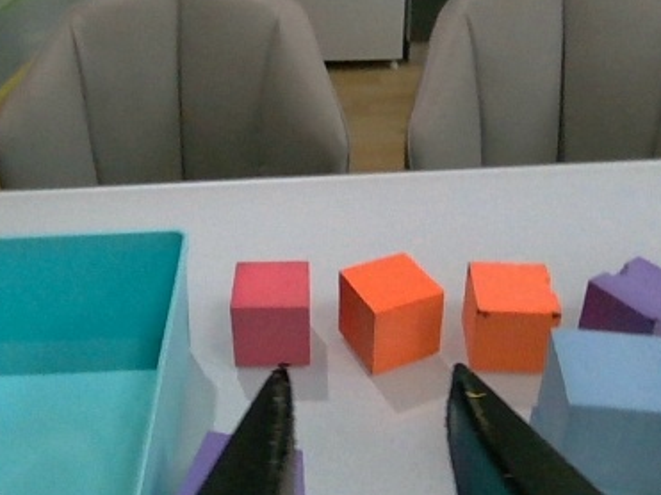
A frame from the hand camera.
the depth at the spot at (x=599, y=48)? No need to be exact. 105 centimeters
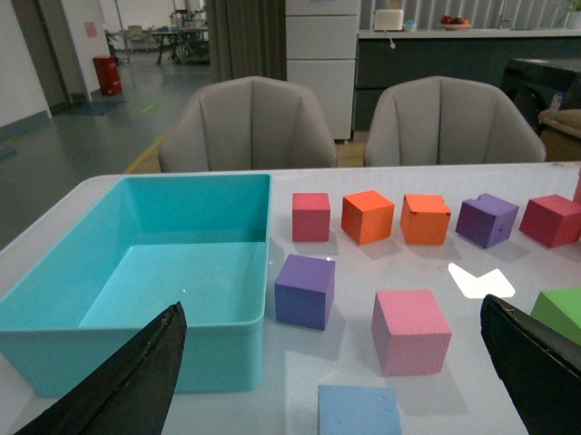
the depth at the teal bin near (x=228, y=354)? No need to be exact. 32 centimeters
